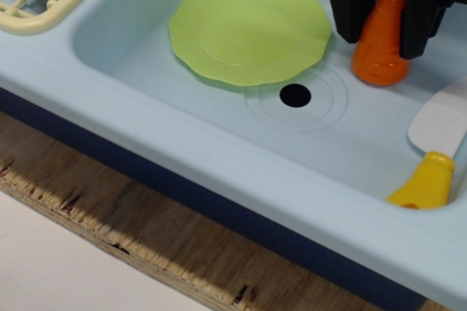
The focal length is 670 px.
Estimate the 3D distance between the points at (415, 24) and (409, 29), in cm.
0.5
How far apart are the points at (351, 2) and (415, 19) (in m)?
0.035
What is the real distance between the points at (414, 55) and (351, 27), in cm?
3.6
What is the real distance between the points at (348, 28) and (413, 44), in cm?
3.7
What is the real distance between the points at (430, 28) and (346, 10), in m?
0.045
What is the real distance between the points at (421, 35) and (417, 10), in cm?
1.6
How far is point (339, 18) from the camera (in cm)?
36.7
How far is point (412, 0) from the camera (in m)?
0.331
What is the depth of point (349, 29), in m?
0.368
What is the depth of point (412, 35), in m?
0.345
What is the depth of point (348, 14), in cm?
36.2
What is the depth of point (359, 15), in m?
0.370
